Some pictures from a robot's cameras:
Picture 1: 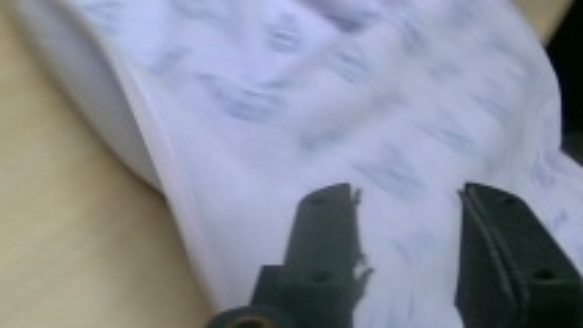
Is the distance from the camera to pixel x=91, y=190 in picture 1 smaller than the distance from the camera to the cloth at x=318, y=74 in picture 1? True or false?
true

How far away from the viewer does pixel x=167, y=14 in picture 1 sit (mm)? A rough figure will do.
275

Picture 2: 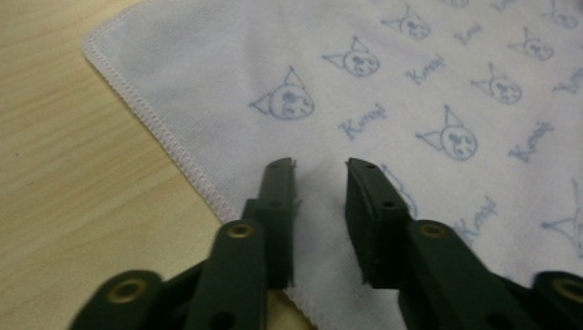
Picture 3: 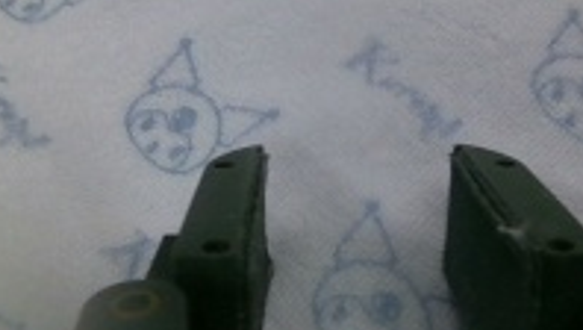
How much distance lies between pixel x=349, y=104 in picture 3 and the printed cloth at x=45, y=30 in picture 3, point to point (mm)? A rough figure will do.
76

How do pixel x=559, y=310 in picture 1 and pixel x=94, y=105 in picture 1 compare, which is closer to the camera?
pixel x=559, y=310 in picture 1

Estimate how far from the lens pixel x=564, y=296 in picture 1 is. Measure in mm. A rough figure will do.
70

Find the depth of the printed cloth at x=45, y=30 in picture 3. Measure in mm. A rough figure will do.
150

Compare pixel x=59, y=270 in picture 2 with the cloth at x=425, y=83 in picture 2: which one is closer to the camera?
pixel x=59, y=270 in picture 2

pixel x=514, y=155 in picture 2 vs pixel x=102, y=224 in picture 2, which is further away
pixel x=514, y=155 in picture 2

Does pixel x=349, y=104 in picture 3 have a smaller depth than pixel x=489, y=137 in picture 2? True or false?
true

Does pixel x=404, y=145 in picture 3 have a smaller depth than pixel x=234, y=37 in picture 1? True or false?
true

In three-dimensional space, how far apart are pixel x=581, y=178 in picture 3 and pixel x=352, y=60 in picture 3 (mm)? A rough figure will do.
49

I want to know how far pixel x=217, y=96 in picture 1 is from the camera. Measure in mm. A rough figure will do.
249

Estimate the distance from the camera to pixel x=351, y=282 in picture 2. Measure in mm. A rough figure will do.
93

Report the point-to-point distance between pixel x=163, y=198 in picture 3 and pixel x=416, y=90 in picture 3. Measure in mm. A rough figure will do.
53

